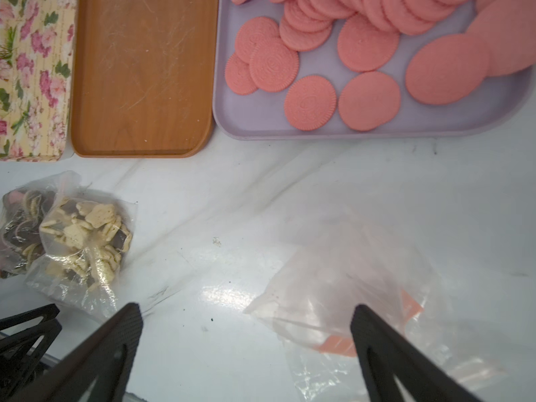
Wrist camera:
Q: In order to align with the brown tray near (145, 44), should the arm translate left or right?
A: left
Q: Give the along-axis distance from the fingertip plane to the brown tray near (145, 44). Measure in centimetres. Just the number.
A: 24.9
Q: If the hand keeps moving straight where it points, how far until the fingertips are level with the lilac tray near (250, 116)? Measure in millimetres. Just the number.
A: 158
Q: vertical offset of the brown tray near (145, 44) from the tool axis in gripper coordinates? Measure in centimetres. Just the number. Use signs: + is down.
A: -11.6
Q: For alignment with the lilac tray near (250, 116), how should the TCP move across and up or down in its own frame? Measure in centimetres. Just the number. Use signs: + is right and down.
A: (0.2, -5.3)
